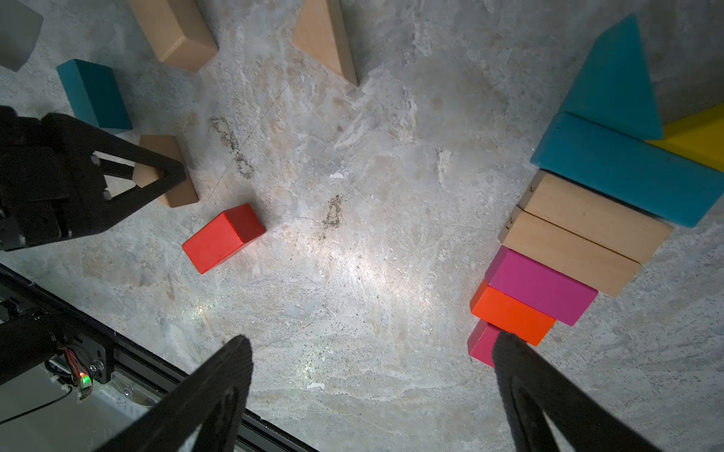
The spot at pixel 309,130 vs the spot at pixel 308,375, which is nearer the lens? It looks like the spot at pixel 309,130 is nearer.
Estimate how far from the lens the spot at pixel 236,65 is. Round it. Somewhere near 20 centimeters.
In this image, is the spot at pixel 321,267 over 34 centimeters away from the camera? No
Let me know the depth of the spot at pixel 241,220. Round it. I'd say 21 centimeters.
What's the depth of the spot at pixel 654,373 in this frame? Round it. It's about 18 centimeters away.
Please determine how far apart the spot at pixel 321,267 and the spot at pixel 308,375 are. Round it. 11 centimeters or so.
